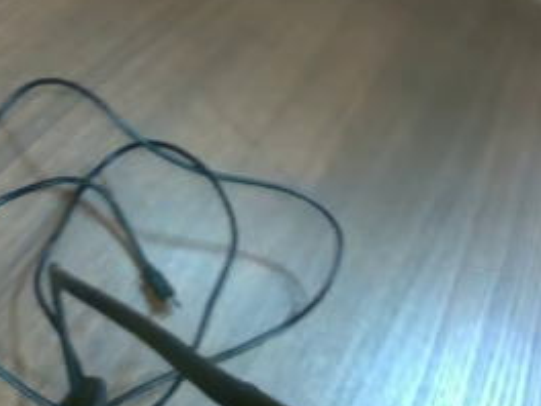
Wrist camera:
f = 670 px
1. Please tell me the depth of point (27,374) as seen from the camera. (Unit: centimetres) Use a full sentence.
The distance from the camera to point (27,374) is 30.2 centimeters.
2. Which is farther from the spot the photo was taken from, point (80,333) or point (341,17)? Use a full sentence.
Seen from the camera, of point (80,333) and point (341,17) the further one is point (341,17).
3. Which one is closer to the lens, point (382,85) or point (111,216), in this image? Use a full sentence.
Depth-wise, of point (382,85) and point (111,216), the nearer is point (111,216).
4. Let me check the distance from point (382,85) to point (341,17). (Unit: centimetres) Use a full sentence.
As the crow flies, point (382,85) to point (341,17) is 7.0 centimeters.
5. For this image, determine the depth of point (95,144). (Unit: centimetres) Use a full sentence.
Measured from the camera, point (95,144) is 38.0 centimeters away.
